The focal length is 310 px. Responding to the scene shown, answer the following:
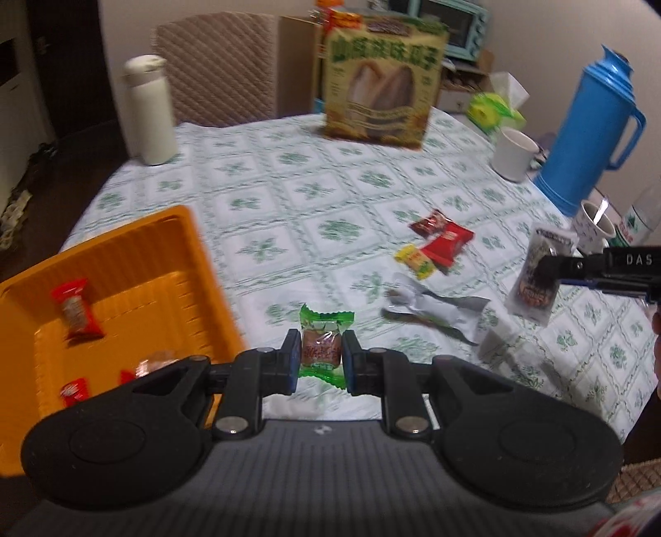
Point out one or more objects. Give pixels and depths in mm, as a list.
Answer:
- green-wrapped candy (322, 345): 137 mm
- large sunflower-seed box (380, 83): 434 mm
- white bottle (149, 110): 379 mm
- orange tray (124, 244): 267 mm
- torn white wrapper (434, 308): 292 mm
- quilted chair (219, 62): 876 mm

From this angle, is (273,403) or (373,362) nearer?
(373,362)

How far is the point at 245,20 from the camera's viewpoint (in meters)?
0.799

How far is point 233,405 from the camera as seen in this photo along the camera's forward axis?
6.8cm

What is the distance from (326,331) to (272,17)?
1.135m

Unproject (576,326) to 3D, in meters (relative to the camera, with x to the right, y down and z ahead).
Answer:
(0.346, 0.089, 0.306)

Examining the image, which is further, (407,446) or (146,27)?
(146,27)

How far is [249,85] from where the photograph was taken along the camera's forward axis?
0.978m

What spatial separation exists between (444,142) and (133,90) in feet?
1.932

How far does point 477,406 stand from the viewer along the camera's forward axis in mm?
63

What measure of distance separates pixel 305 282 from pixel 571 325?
0.358m

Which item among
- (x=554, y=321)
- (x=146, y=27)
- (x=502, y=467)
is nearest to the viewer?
(x=502, y=467)

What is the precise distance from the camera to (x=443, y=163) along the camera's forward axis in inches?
20.35

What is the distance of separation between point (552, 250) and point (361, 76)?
384 mm

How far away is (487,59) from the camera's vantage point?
3.508 ft

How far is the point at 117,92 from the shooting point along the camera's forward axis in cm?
93.8

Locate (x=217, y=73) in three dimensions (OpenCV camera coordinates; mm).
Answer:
(-372, -668, 901)

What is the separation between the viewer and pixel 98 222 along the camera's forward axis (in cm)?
35.6
